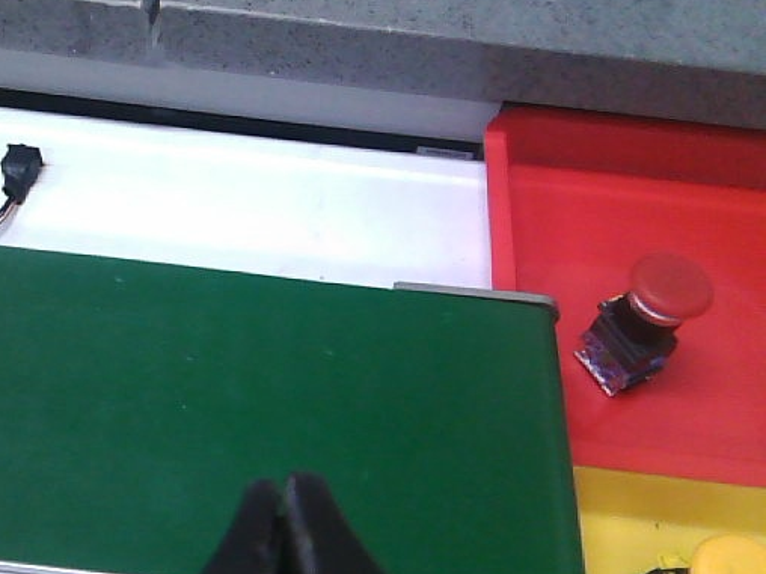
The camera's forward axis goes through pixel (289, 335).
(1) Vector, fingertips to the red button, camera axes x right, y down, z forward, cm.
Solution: (17.5, -5.3, 22.2)
